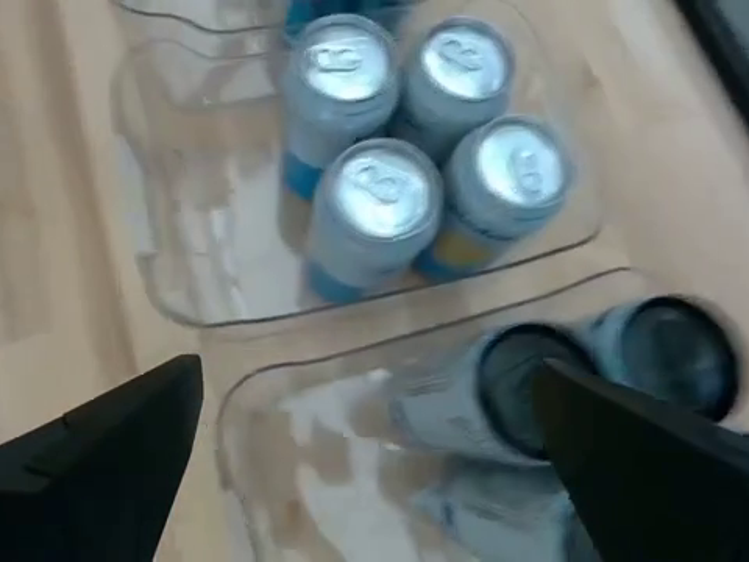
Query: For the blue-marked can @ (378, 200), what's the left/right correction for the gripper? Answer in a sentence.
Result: Compared with the fingertips, the blue-marked can @ (378, 200) sits off to the side by 1.7 cm right.
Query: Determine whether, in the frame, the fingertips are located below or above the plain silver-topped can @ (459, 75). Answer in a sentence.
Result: In the frame, the fingertips are below the plain silver-topped can @ (459, 75).
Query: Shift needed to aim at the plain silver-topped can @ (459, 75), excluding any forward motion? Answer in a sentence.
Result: Aligning the claw with the plain silver-topped can @ (459, 75) in the gripper's own frame takes 6.4 cm right and 6.6 cm up.
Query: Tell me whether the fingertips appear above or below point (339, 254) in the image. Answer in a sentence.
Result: The fingertips appear below point (339, 254) in the image.
